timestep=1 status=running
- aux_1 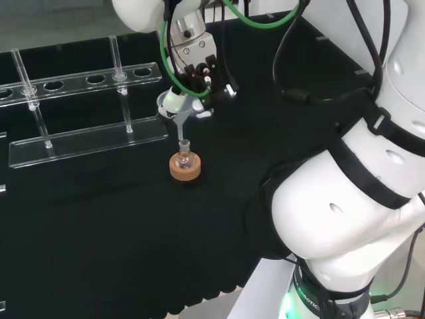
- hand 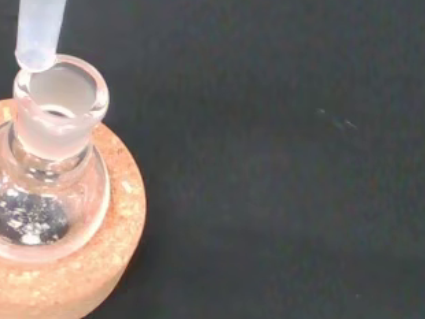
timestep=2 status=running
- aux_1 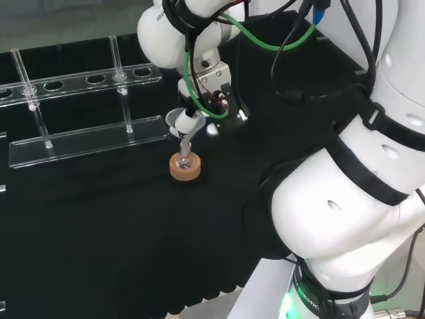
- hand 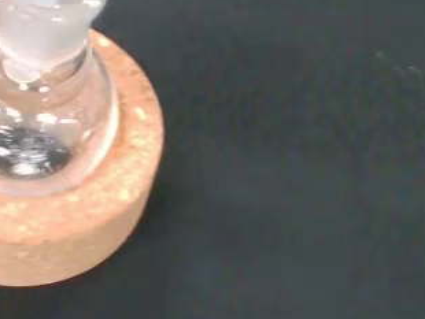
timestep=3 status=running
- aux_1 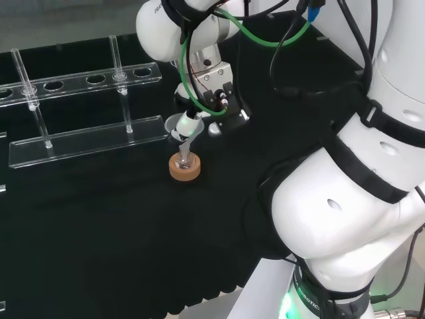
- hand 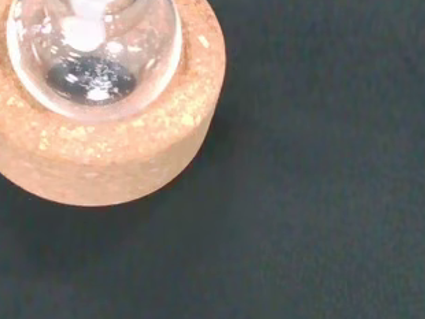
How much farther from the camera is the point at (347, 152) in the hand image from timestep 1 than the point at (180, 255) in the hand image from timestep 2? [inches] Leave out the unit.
4.4
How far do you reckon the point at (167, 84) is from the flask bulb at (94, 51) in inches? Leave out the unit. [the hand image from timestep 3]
1.0
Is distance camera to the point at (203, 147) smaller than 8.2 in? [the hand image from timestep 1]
Nope.
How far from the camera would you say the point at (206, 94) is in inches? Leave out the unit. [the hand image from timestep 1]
14.1
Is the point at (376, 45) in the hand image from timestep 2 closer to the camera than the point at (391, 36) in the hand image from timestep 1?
Yep.
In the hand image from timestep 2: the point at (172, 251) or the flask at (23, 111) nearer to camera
flask at (23, 111)
